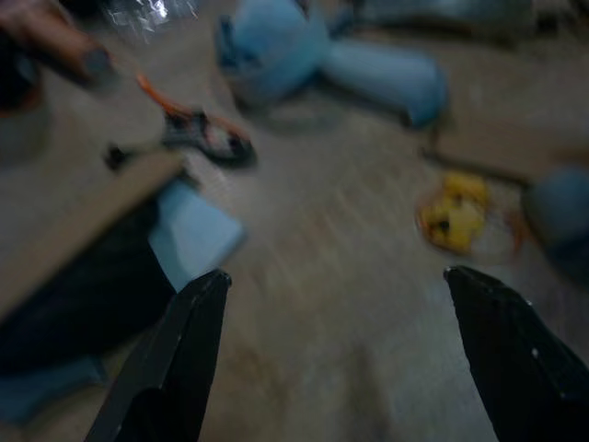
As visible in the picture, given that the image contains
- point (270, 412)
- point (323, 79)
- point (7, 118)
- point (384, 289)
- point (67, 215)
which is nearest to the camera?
point (270, 412)

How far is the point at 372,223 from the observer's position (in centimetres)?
21.5

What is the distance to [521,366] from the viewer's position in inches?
2.83

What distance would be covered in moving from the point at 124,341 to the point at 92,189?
114 millimetres

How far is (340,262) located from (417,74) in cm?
12.6

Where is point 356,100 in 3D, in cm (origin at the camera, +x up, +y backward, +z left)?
(8.3, -26.1, -4.0)

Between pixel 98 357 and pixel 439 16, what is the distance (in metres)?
0.310

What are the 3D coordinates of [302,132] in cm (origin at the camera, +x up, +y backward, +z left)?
(6.0, -25.5, -0.2)

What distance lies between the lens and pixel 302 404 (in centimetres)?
17.6

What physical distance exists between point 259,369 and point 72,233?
134 millimetres

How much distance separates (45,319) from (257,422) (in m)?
0.113

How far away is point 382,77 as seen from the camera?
0.765ft

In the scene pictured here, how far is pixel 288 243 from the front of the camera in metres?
0.217

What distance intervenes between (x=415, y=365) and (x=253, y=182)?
14.1 cm

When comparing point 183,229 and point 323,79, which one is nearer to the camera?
point 183,229

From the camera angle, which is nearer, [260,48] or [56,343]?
[56,343]

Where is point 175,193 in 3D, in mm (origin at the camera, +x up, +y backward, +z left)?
(17, -243, 81)

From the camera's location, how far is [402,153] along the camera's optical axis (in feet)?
0.770

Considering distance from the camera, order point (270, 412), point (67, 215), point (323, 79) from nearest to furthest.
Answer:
point (270, 412) → point (67, 215) → point (323, 79)

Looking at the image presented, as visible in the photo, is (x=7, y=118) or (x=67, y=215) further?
(x=7, y=118)

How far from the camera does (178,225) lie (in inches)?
9.11

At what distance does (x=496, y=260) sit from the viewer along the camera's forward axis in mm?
195

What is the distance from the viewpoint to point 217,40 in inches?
10.08
